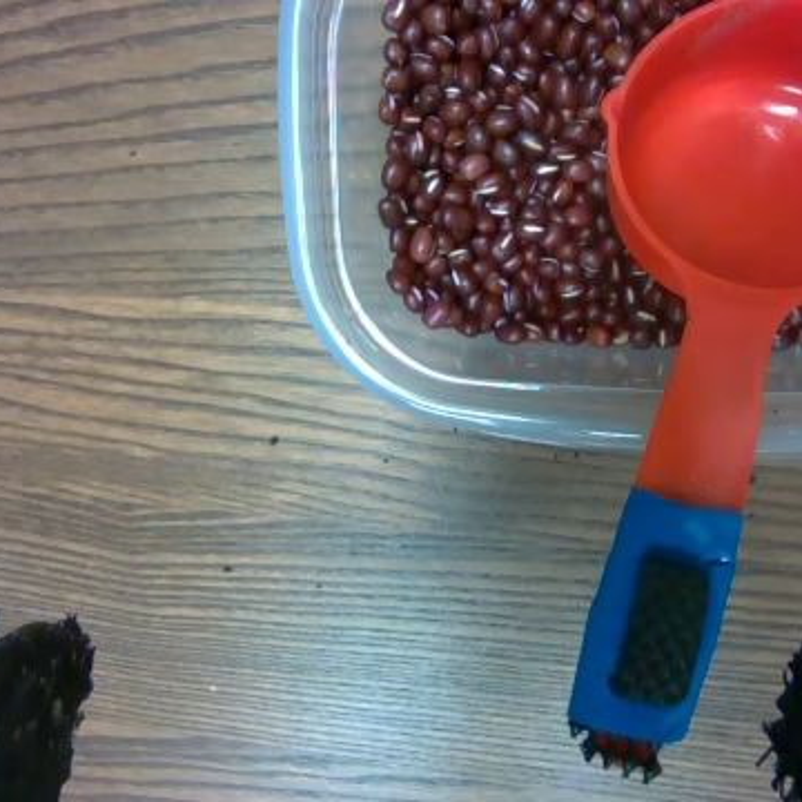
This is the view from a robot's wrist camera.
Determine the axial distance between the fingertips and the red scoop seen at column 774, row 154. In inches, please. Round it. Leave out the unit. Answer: 4
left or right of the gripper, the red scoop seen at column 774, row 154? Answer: right
